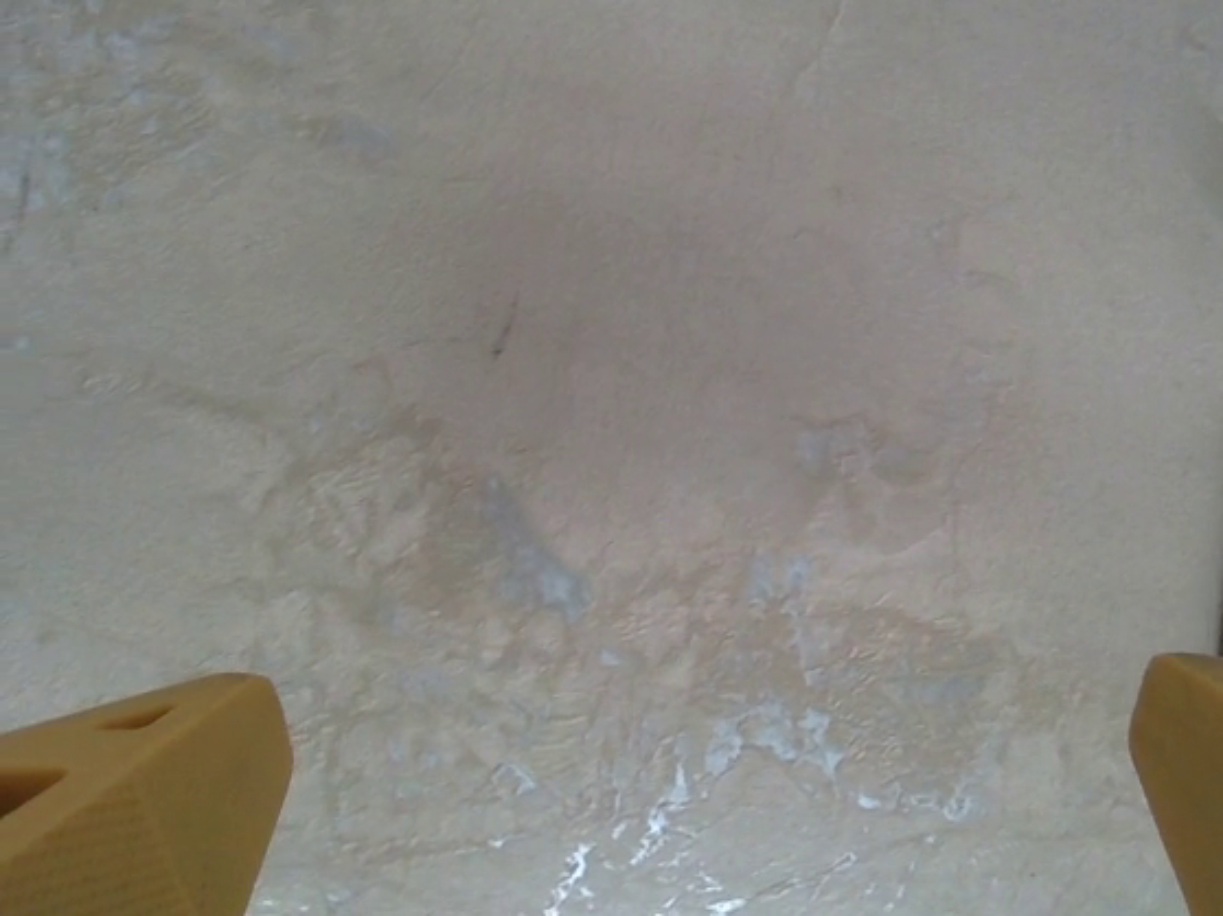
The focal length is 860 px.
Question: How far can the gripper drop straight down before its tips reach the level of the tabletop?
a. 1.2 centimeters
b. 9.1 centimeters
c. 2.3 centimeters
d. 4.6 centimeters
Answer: b.

